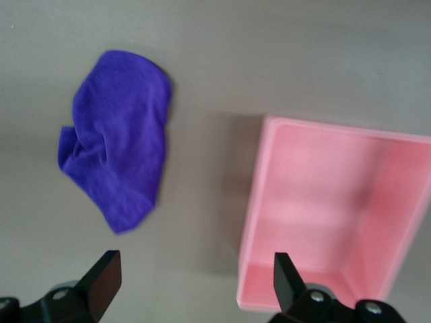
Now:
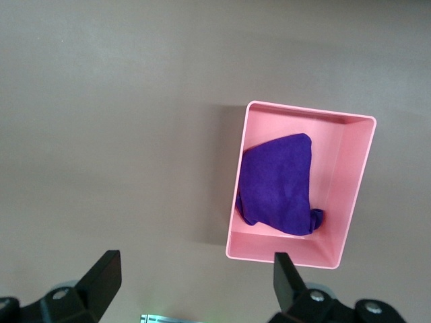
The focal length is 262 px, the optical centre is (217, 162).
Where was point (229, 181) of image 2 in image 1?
[240, 207]
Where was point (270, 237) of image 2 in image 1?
hidden
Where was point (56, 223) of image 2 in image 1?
[32, 252]
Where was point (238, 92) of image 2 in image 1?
[255, 97]
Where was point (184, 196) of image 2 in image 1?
[185, 224]
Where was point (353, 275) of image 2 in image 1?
hidden
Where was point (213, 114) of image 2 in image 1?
[221, 126]
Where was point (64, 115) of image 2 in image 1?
[27, 127]
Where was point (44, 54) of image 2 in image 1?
out of view
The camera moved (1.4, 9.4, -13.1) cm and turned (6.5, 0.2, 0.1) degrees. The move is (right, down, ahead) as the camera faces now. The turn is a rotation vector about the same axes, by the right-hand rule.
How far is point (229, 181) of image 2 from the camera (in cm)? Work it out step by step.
Match in image 1: (240, 207)
Lens distortion: small
Without the rotation = (240, 207) rotated by (-6.5, -0.2, -0.1) degrees = (240, 238)
Shift in y = 238 - 181 = 57 px
Pixels from centre = 238 - 162 = 76 px
Depth = (focal length × move down - pixels from centre × move ahead) / shift = (262 × 9.4 - 76 × (-13.1)) / 57 = (2462.8 - (-995.6)) / 57 = 3458.4 / 57 = 60.7 cm
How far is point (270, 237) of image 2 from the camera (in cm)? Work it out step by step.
Match in image 1: hidden, so can't triangulate
Depth ≈ 63.1 cm
